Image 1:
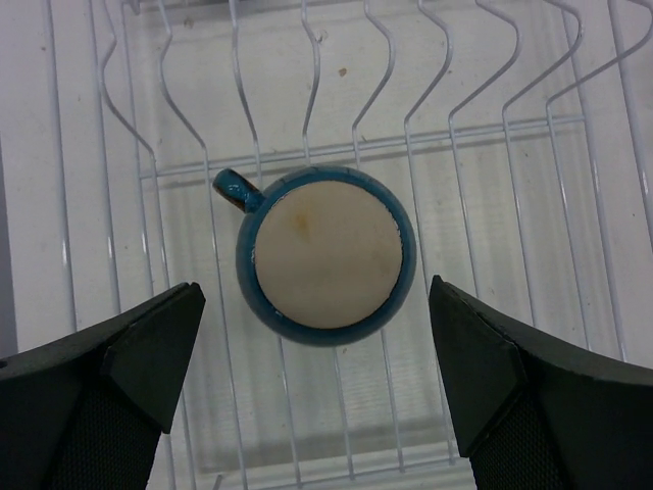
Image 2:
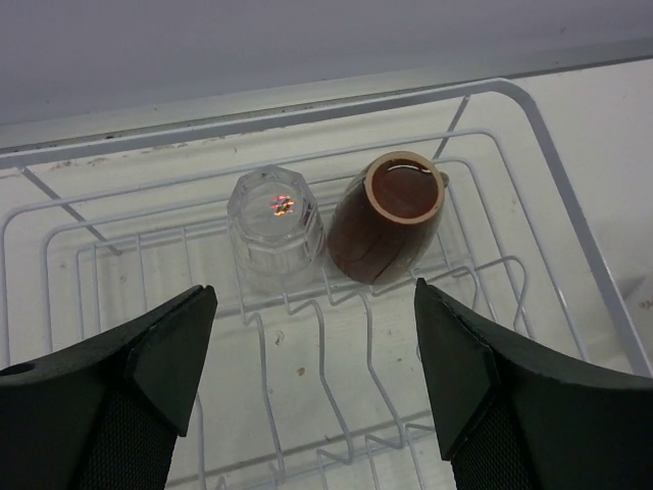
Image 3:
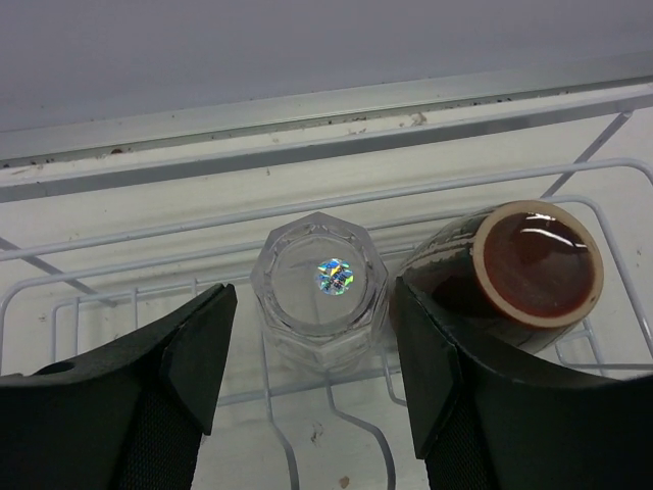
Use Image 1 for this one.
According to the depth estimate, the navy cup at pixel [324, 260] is 16.4 centimetres from the camera.
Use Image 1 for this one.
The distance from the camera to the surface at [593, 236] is 25.5 centimetres.
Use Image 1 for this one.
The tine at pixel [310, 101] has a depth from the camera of 26.0 centimetres.
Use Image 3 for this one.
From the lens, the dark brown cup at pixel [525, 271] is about 12.3 centimetres away.
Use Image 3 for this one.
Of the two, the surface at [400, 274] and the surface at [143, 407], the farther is the surface at [400, 274].
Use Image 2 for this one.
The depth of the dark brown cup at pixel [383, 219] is 19.9 centimetres.
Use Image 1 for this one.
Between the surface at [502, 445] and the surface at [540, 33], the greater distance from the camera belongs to the surface at [540, 33].
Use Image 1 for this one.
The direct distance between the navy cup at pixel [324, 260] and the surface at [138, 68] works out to 20.2 centimetres.
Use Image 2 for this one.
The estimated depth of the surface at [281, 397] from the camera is 27.1 centimetres.
